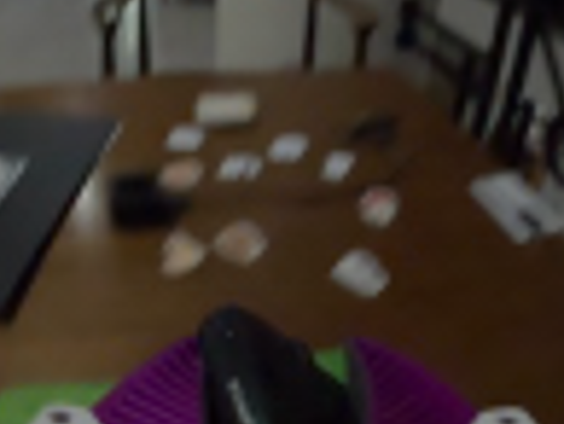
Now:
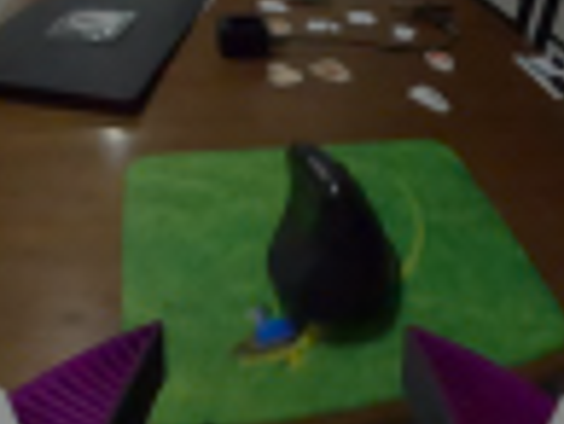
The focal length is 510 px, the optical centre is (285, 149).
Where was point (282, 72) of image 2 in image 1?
[179, 251]
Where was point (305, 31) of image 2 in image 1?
[215, 181]
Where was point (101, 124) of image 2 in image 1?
out of view
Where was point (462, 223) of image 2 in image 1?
out of view
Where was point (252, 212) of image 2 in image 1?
out of view
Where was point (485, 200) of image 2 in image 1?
out of view
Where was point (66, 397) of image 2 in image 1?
on the gripper
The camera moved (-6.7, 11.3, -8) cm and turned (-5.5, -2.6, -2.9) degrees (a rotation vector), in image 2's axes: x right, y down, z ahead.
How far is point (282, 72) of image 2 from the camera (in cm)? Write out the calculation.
In image 1: (179, 251)
Lens distortion: small
Corrected for the turn = (179, 251) rotated by (5.5, 2.6, 2.9) degrees = (201, 196)
Parallax in y = 196 - 72 = 124 px
Pixels from centre = 196 - 149 = 47 px
Depth = (focal length * move down - pixels from centre * move ahead) / parallax = (510 * 11.3 - 47 * (-8)) / 124 = (5763 - (-376)) / 124 = 6139 / 124 = 49.5 cm
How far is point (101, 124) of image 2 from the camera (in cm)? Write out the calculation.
In image 1: out of view, so can't triangulate
Depth by eye ~ 39.7 cm
